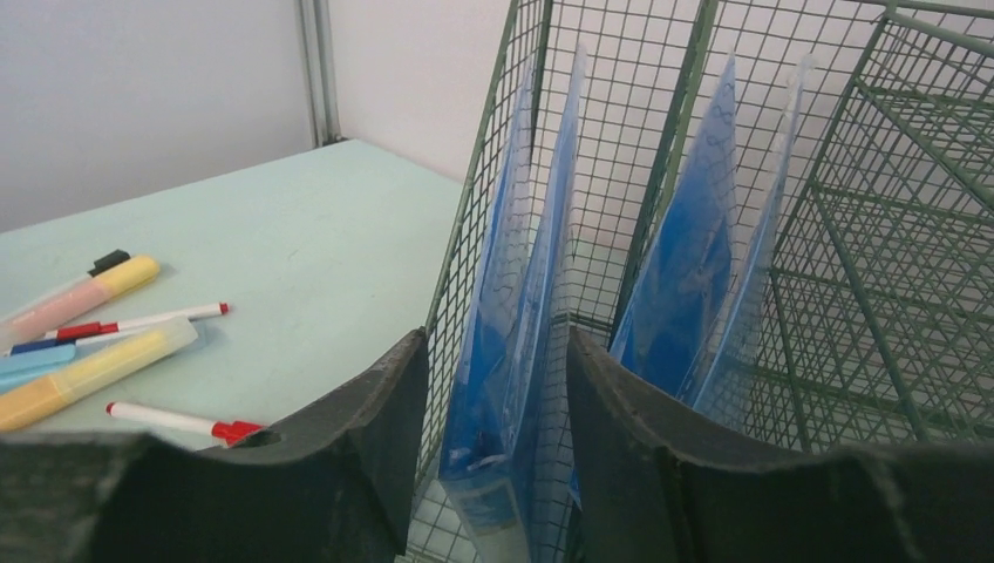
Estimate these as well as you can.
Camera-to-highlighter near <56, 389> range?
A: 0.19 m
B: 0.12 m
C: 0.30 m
C

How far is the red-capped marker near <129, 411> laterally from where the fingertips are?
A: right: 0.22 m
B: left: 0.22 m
B

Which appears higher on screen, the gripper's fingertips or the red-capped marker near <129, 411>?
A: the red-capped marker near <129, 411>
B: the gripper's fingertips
B

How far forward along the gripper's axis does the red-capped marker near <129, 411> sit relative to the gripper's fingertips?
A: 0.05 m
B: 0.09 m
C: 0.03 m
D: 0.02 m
A

